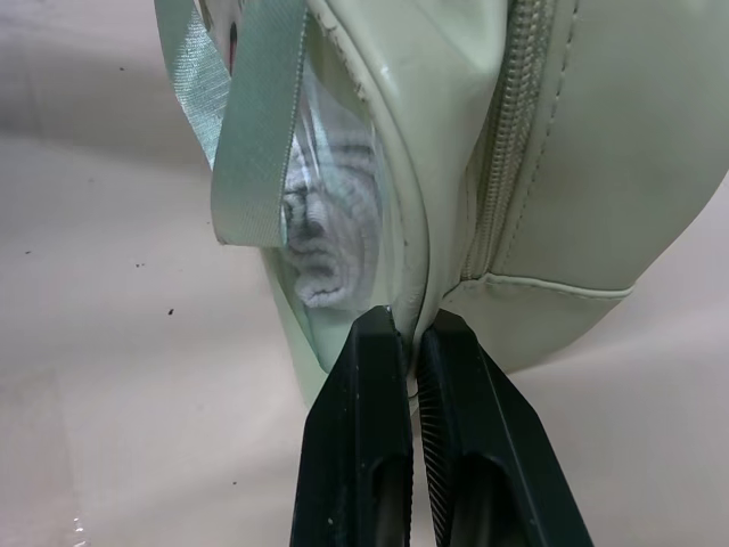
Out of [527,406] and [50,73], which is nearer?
[527,406]

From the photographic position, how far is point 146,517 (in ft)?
0.471

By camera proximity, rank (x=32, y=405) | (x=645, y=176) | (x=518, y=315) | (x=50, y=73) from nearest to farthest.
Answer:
(x=645, y=176) < (x=518, y=315) < (x=32, y=405) < (x=50, y=73)

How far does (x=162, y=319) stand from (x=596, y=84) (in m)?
0.166

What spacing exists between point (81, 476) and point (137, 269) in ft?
0.270

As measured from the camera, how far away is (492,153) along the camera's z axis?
0.084m

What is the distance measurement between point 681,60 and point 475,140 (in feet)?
0.123

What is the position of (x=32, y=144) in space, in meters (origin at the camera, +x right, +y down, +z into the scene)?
(-0.168, -0.067, 0.230)

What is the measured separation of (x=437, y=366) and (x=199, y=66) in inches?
5.87

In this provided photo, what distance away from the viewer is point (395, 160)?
7.0 centimetres

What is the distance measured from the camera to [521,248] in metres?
0.104

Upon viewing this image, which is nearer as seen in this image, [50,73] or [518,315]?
[518,315]

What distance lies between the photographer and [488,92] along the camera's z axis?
0.073 metres

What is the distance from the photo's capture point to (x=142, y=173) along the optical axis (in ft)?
0.728

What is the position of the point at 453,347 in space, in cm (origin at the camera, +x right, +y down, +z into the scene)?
(1.6, 1.2, 7.3)

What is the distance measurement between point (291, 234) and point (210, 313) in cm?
6.6

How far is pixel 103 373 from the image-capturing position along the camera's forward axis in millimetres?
167

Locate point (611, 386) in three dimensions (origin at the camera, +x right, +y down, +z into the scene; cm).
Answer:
(9.8, 4.4, 17.3)

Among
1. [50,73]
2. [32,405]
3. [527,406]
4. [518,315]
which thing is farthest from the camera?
[50,73]

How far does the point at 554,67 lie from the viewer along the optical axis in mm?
75

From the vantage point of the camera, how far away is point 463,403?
65 mm

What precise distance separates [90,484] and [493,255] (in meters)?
0.147

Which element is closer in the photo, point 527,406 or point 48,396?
point 527,406
